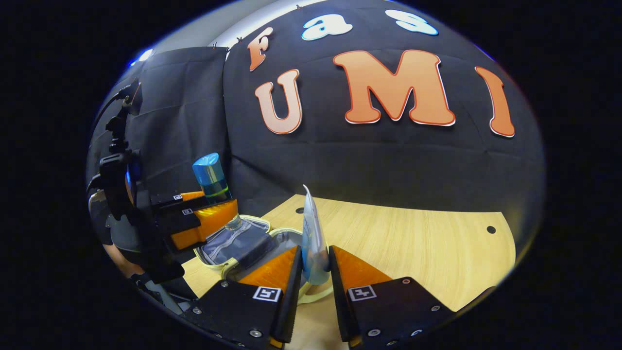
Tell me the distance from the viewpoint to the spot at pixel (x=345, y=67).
approximately 0.38m
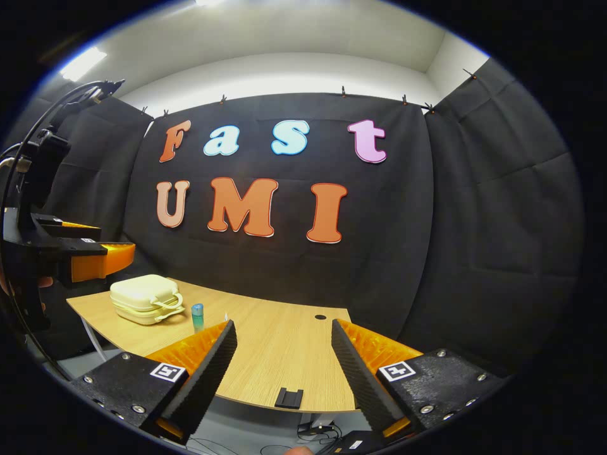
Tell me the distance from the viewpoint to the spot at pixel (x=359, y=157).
approximately 0.85m
